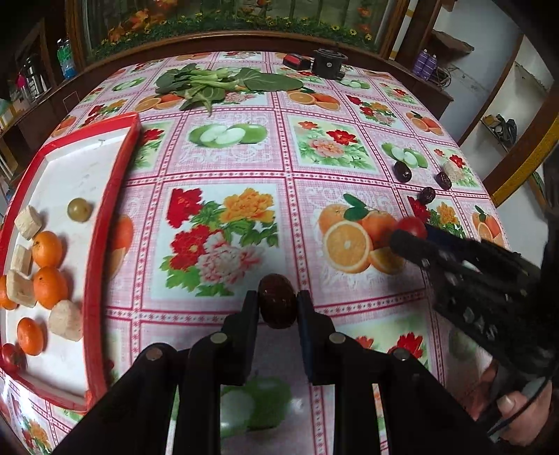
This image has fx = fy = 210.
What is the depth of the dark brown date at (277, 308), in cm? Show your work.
Actual size ≈ 3.2 cm
Endpoints: (275, 273), (279, 329)
Apparent size = √((279 − 275)² + (329 − 273)²) = 56 px
Depth = focal length × actual size ÷ apparent size = 210 × 3.2 ÷ 56 = 12.0 cm
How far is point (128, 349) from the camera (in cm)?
10.8
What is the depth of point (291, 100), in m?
0.264
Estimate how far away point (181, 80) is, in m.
0.265
